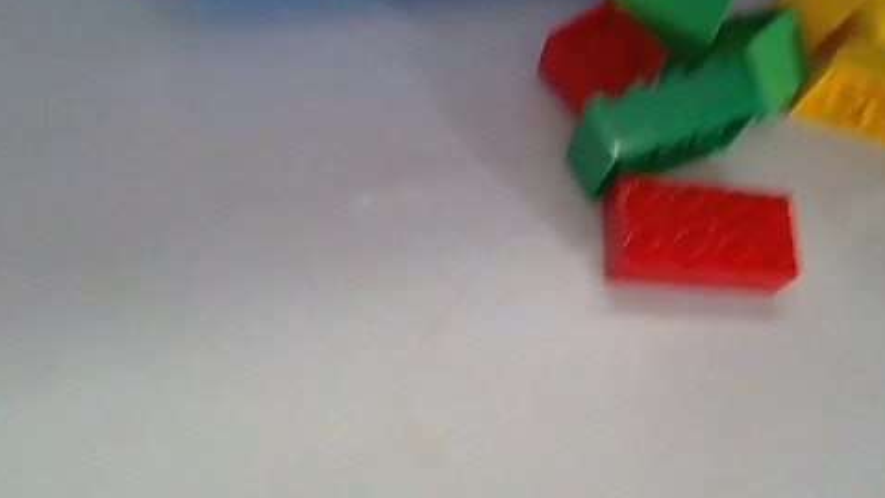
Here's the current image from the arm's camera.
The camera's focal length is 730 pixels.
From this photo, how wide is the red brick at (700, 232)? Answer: 0.034 m
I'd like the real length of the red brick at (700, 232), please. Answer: 0.065 m
